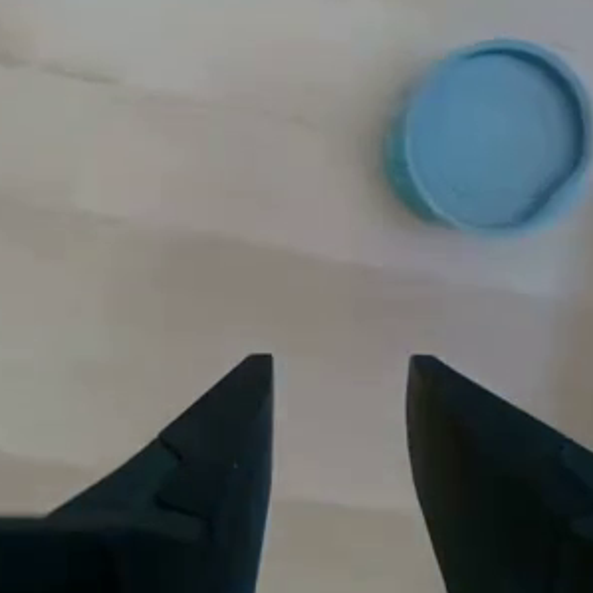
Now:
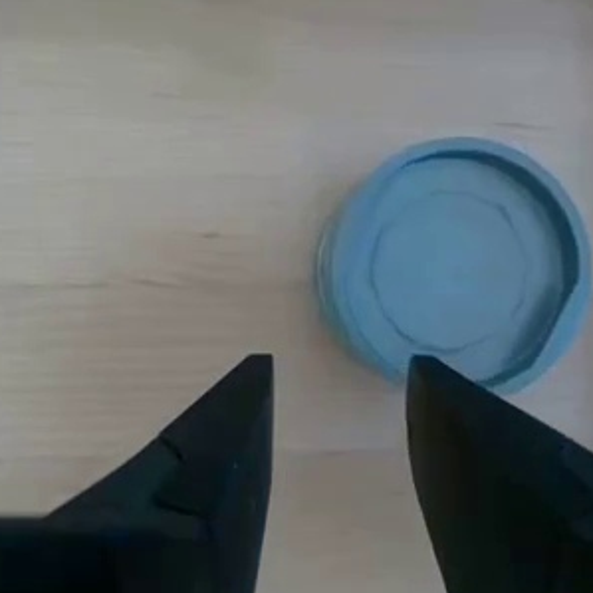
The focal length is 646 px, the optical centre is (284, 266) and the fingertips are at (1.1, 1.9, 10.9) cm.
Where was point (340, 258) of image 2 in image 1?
[408, 122]
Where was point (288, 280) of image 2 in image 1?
[360, 131]
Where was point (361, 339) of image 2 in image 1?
[410, 181]
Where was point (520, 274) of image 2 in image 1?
[540, 153]
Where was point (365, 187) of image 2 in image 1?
[437, 69]
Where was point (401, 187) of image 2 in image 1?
[464, 73]
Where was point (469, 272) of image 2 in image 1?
[502, 144]
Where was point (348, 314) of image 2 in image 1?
[404, 162]
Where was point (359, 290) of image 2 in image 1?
[418, 141]
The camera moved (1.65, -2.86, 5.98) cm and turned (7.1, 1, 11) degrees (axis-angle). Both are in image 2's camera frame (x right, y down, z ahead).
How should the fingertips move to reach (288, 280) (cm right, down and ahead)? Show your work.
Same point in image 1: (360, 131)
Lens distortion: small
Without the rotation = (360, 131) rotated by (-7.1, -1, -11) degrees = (328, 202)
Shift in y = 202 - 280 = -78 px
Pixels from centre = 202 - 266 = -64 px
Depth = (focal length * move down - pixels from centre * move ahead) / shift = (646 * (-2.86) - (-64) * 5.98) / (-78) = (-1847.56 - (-382.72)) / (-78) = -1464.84 / (-78) = 18.8 cm
Right of the camera = (x - centre x) * depth / focal length = (288 - 284) * 18.8 / 646 = 0.1 cm
Down from the camera = (y - centre y) * depth / focal length = (280 - 266) * 18.8 / 646 = 0.4 cm
From the fingertips = (right, down, depth) - fingertips = (0.1, 0.4, 18.8) - (1.1, 1.9, 10.9) = (-1.0, -1.5, 7.9) cm
Between the fingers? no
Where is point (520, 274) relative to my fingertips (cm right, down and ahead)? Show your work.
Same point in image 1: (540, 153)
Lens distortion: small
Without the rotation = (540, 153) rotated by (-7.1, -1, -11) degrees = (505, 190)
Shift in y = 190 - 274 = -84 px
Pixels from centre = 190 - 266 = -76 px
Depth = (focal length * move down - pixels from centre * move ahead) / shift = (646 * (-2.86) - (-76) * 5.98) / (-84) = (-1847.56 - (-454.48)) / (-84) = -1393.08 / (-84) = 16.6 cm
Right of the camera = (x - centre x) * depth / focal length = (520 - 284) * 16.6 / 646 = 6.1 cm
Down from the camera = (y - centre y) * depth / focal length = (274 - 266) * 16.6 / 646 = 0.2 cm
From the fingertips = (right, down, depth) - fingertips = (6.1, 0.2, 16.6) - (1.1, 1.9, 10.9) = (5.0, -1.7, 5.7) cm
Between the fingers? no
